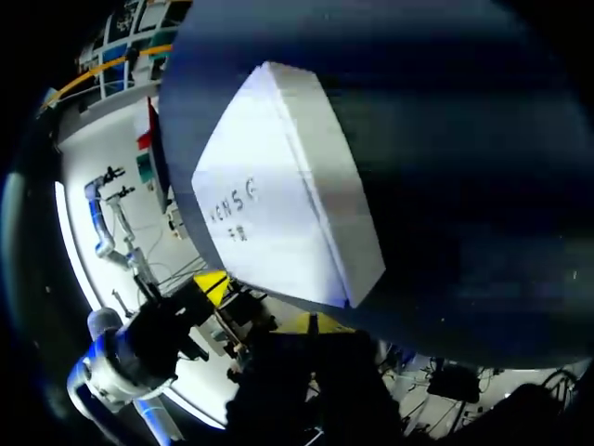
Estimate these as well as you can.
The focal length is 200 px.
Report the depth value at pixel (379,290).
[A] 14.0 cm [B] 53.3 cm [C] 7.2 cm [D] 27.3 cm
A

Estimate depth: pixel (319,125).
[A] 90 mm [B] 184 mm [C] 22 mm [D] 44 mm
A

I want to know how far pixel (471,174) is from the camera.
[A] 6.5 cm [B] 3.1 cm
A

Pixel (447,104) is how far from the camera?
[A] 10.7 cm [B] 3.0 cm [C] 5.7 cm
C

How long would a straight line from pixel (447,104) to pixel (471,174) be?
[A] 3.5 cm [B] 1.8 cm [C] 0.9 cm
A

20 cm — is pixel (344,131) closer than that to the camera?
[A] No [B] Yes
B

